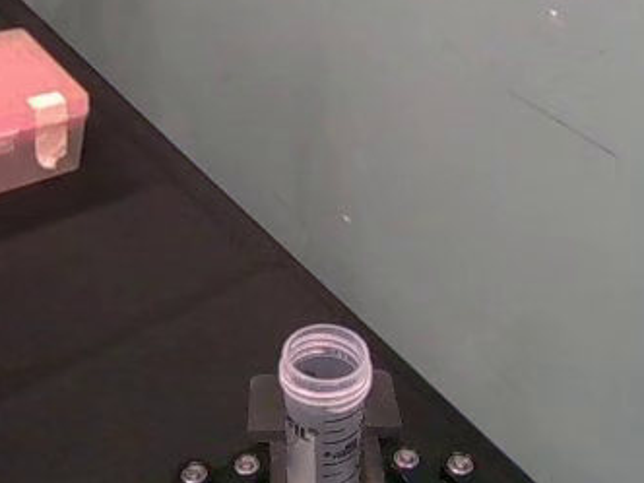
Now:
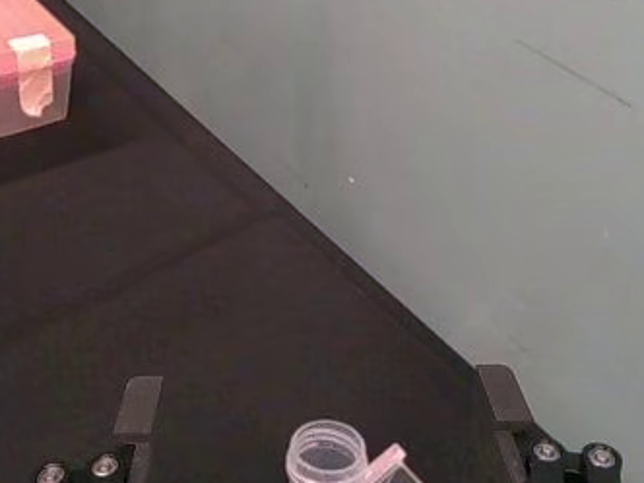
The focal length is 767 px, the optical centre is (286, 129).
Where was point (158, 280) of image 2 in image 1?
[165, 326]
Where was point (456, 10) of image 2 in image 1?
[448, 58]
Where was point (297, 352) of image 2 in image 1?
hidden
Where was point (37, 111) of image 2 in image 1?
[52, 163]
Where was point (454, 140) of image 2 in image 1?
[446, 182]
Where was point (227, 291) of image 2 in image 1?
[230, 338]
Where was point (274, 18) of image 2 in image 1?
[272, 60]
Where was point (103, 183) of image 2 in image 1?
[113, 232]
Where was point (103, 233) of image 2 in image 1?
[114, 281]
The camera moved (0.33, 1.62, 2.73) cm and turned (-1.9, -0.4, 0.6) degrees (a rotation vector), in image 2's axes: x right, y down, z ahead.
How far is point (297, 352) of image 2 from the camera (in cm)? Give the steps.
In image 1: hidden, so can't triangulate
Depth by eye ~ 34.8 cm
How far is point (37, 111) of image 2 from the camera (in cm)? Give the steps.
In image 1: (52, 163)
Lens distortion: small
Without the rotation = (52, 163) rotated by (1.9, 0.4, -0.6) degrees = (58, 140)
Shift in y = 140 - 111 = 29 px
Pixels from centre = 140 - 129 = 11 px
Depth = (focal length * move down - pixels from centre * move ahead) / shift = (767 * 1.62 - 11 * 2.73) / 29 = (1242.54 - 30.03) / 29 = 1212.51 / 29 = 41.8 cm
